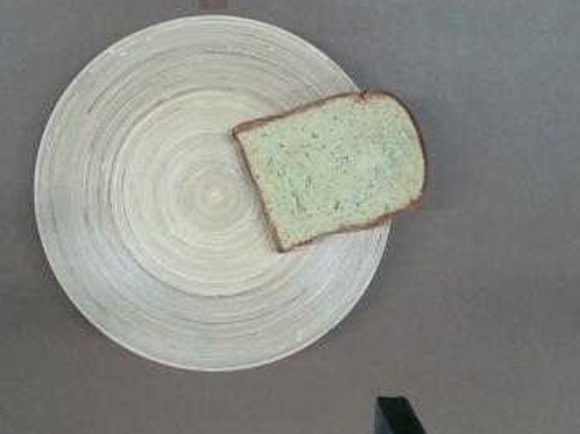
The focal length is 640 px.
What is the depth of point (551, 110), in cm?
55.7
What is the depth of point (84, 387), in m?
0.60
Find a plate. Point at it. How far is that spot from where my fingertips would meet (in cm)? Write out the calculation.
Where the fingertips would meet: at (190, 412), depth ≈ 16.4 cm
Plate: at (153, 230), depth ≈ 56.6 cm
Ahead = object depth - fingertip depth = 56.6 - 16.4 = 40.2 cm
Right of the fingertips ≈ -5.8 cm
Down from the fingertips ≈ -1.0 cm
Distance = √(ahead² + right² + down²) = √(40.2² + (-5.8)² + (-1.0)²) = 40.6 cm
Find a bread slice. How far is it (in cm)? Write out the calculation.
Location: (336, 163)
Edges: (258, 189), (422, 140)
Size in the image = √((422 - 258)² + (189 - 140)²) = 171 px
True size ≈ 13.9 cm
Distance from the camera = focal length · true size / size in the image = 640 · 13.9 / 171 = 52.0 cm
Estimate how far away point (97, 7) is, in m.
0.56
